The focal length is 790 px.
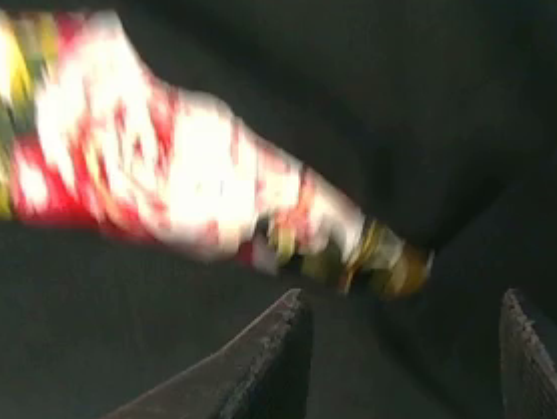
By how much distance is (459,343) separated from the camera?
21.0 centimetres

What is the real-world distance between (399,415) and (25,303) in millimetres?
135

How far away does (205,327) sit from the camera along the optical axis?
9.67 inches

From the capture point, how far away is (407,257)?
212 millimetres

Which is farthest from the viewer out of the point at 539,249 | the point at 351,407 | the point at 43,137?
the point at 43,137

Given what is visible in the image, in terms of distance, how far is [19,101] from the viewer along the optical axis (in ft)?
0.865

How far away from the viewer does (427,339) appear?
0.213 metres

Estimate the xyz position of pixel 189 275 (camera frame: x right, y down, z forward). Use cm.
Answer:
(-2.6, 2.0, 24.5)

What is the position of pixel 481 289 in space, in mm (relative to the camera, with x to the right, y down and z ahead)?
(54, 21, 204)

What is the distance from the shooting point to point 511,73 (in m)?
0.189

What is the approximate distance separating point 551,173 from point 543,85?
0.073ft

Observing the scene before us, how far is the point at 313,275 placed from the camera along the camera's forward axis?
226 millimetres

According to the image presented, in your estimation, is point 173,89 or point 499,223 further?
point 173,89

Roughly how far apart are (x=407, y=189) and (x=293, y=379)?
0.094 meters

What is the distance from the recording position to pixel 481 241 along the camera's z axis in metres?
0.201

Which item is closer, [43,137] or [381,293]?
[381,293]

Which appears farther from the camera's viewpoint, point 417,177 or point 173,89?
point 173,89

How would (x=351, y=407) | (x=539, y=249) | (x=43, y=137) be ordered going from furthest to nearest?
1. (x=43, y=137)
2. (x=351, y=407)
3. (x=539, y=249)

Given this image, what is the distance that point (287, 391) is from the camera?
11.9 cm

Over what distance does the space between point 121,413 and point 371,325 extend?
13.3 cm

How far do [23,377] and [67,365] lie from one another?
21 mm

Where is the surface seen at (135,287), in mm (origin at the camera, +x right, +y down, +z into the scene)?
(-44, 24, 256)

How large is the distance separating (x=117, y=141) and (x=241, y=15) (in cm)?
6.0
